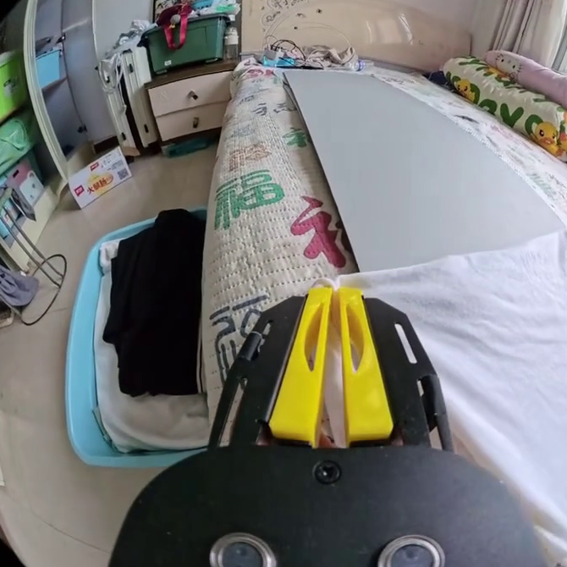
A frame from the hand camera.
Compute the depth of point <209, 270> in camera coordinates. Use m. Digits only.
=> 0.335
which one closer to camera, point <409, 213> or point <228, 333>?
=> point <228, 333>
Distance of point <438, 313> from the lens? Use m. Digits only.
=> 0.217
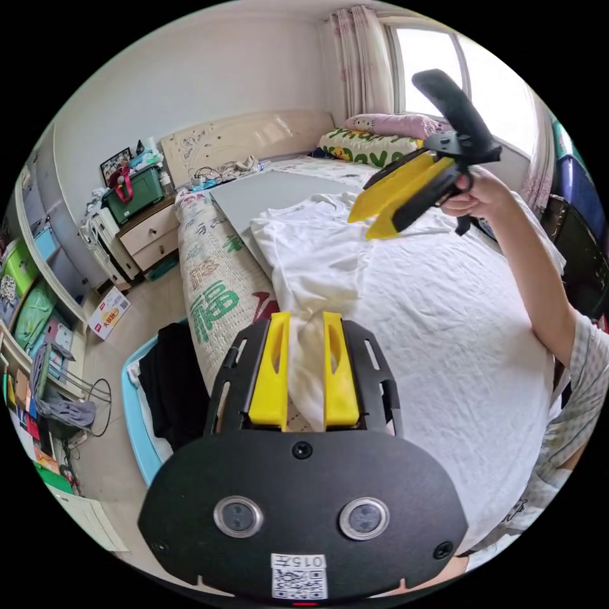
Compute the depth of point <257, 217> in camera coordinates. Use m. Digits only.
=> 0.580
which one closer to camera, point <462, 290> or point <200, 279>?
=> point <462, 290>
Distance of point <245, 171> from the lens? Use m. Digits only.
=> 1.521
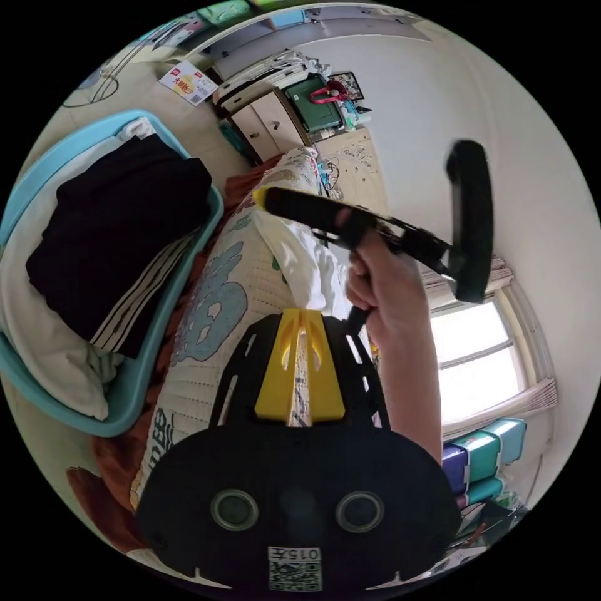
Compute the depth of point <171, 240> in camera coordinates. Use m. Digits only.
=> 0.307
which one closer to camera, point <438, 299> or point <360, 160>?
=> point <360, 160>
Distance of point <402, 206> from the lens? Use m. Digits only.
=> 2.103
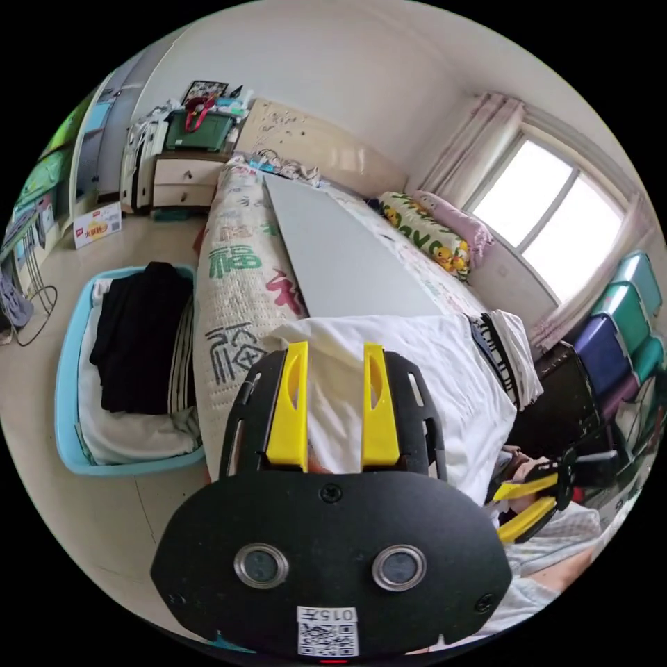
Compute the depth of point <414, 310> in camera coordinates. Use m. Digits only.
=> 0.597
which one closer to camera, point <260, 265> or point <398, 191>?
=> point <260, 265>
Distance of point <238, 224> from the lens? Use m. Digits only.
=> 0.536
